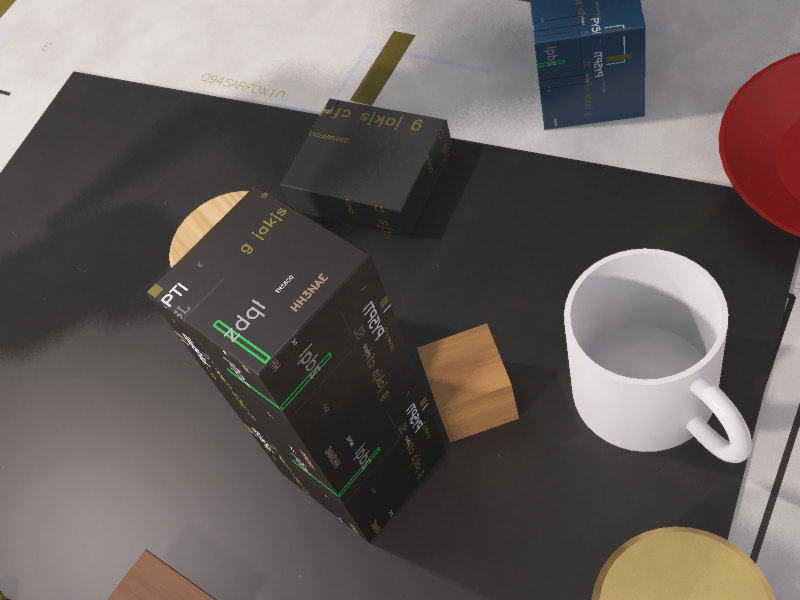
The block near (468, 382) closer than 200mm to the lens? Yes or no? no
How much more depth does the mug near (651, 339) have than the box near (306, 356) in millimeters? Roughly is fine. around 170mm
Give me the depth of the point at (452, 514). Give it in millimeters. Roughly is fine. around 547mm
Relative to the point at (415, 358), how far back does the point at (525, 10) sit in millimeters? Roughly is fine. around 146mm
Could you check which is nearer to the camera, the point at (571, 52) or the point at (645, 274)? the point at (645, 274)
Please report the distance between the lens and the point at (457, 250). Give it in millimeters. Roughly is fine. around 641mm
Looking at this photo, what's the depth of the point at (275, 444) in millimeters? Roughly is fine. around 503mm
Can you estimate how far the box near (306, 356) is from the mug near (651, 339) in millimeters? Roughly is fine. around 249mm
